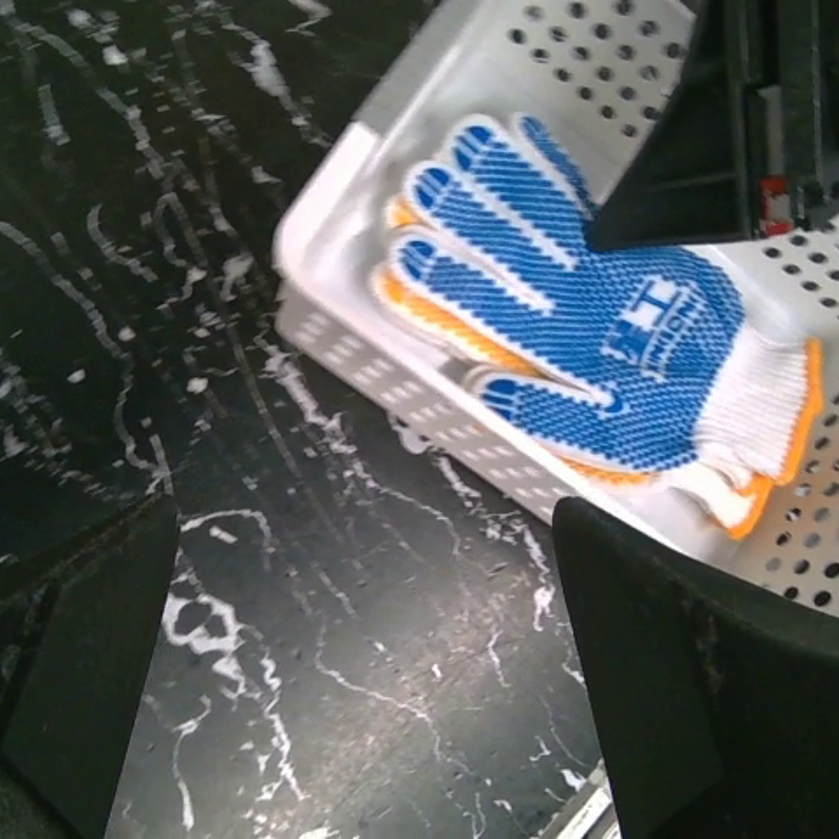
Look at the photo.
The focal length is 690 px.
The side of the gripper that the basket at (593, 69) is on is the right.
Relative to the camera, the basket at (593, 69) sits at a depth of 0.330 m.
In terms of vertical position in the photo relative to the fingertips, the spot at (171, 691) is further down.
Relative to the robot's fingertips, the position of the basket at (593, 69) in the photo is higher.
